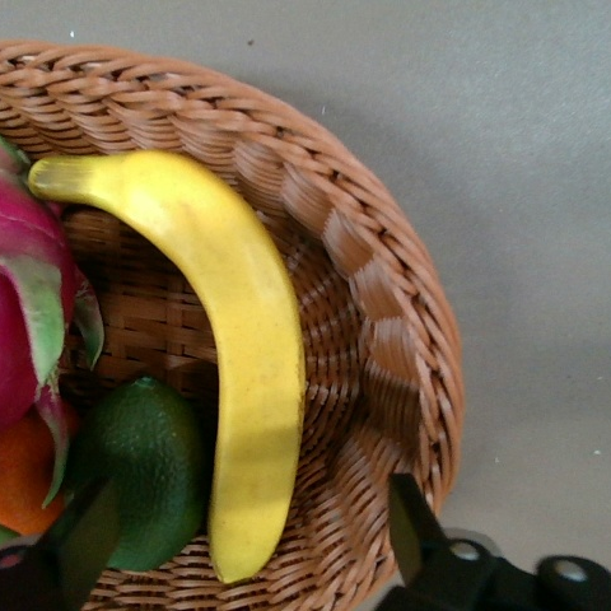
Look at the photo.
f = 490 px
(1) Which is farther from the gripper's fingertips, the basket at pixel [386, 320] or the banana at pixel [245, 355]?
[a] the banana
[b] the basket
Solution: [b] the basket
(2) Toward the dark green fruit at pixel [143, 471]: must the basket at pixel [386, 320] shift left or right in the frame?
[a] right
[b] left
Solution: [b] left
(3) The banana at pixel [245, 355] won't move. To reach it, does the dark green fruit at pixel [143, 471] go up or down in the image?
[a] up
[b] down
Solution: [a] up
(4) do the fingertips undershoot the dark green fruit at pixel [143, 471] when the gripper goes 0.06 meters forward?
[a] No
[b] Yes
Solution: [a] No
